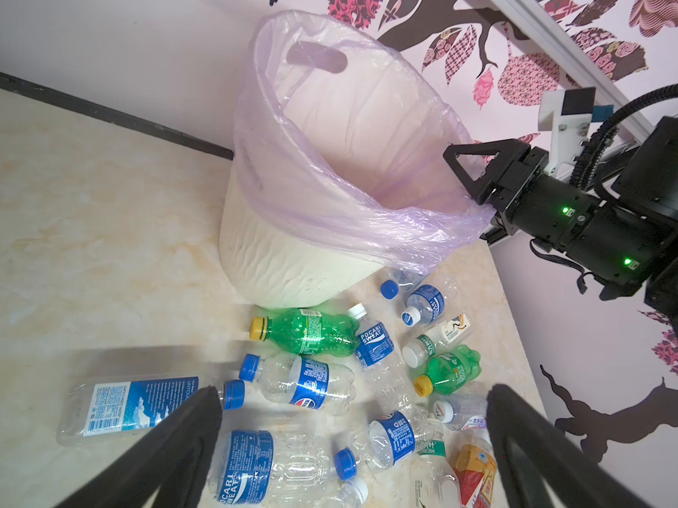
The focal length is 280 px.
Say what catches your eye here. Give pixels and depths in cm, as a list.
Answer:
- bag (379, 211): 21.2 cm
- plastic bottles (305, 382): 38.0 cm
- bin (275, 255): 31.1 cm

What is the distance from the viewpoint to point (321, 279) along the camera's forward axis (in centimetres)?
32.7

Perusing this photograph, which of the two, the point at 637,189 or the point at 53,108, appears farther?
the point at 53,108

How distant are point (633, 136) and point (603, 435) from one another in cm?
63.6

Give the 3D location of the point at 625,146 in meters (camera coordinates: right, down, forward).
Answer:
(0.674, -0.237, 0.626)

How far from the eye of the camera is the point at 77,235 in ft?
1.234

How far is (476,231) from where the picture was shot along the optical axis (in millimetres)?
262

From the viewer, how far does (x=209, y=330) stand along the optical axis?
40.4cm

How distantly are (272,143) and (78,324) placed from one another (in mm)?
320

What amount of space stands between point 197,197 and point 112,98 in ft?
0.653

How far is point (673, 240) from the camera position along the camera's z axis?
211 millimetres

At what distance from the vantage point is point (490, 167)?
0.908 ft

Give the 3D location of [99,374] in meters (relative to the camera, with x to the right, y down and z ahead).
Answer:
(-0.267, 0.125, 0.336)

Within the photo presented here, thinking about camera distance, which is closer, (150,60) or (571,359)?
(150,60)

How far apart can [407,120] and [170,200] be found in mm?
381

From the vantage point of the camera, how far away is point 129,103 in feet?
1.554

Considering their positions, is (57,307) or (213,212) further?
(213,212)

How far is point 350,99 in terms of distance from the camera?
0.389 metres
